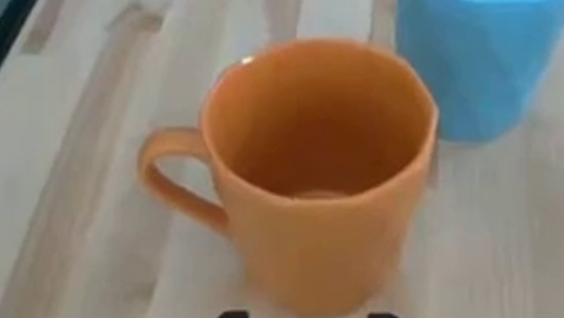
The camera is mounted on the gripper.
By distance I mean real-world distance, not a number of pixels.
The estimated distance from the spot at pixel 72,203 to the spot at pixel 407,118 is 7.3 in.
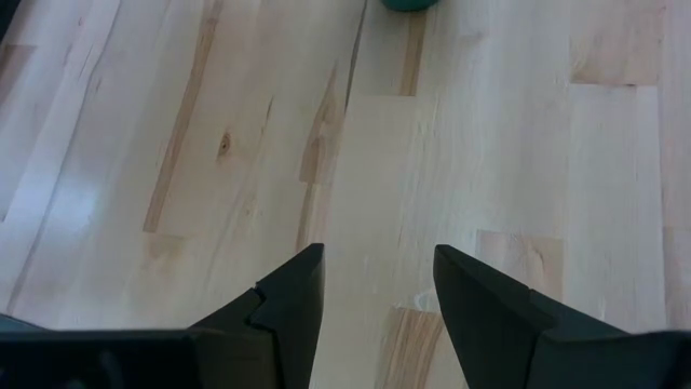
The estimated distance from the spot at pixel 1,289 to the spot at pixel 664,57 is 20.2 in.
